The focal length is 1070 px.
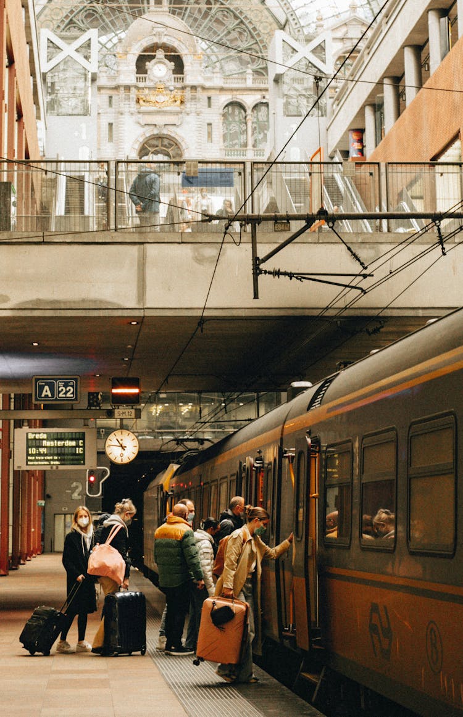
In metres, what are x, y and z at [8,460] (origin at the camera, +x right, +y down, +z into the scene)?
(-6.98, 3.20, 33.72)

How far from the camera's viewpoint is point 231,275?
662 inches

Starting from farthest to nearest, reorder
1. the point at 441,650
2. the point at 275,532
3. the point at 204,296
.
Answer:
the point at 204,296
the point at 275,532
the point at 441,650

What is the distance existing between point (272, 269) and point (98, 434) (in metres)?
36.0

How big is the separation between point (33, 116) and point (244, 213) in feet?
78.1

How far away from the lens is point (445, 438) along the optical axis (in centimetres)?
658

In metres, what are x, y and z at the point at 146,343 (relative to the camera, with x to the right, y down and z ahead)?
(-1.60, -0.27, 20.28)

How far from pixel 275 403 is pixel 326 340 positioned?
104 feet

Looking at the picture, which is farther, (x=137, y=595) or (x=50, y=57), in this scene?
(x=50, y=57)

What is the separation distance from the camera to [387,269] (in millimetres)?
16875

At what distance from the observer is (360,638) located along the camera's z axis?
8266 millimetres

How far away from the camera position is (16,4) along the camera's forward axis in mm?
27594

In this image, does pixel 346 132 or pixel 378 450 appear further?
pixel 346 132

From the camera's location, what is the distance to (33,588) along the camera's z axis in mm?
25500

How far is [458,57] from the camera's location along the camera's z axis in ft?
88.1

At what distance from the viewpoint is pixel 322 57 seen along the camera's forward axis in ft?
248

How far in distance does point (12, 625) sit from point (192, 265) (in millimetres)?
6250

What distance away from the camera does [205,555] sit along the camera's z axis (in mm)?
12641

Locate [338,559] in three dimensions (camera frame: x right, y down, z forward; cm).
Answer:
(89, 168, 898)

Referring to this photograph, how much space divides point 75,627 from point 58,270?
5478mm

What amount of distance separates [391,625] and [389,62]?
3092 centimetres

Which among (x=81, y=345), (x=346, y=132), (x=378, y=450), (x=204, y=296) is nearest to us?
(x=378, y=450)

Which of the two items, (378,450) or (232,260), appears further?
(232,260)
